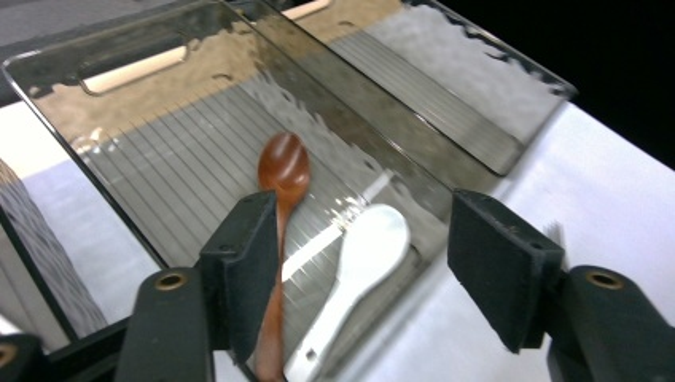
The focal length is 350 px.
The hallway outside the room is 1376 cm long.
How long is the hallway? The hallway is 1376 cm long.
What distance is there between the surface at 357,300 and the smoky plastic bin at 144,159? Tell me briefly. Looks like 7.7 in.
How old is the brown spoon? The photo can't show how old the brown spoon is.
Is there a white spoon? Yes, there is.
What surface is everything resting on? Everything rests on a white surface that looks like a table or cloth.
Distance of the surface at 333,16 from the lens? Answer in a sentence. I'd estimate 15.6 in.
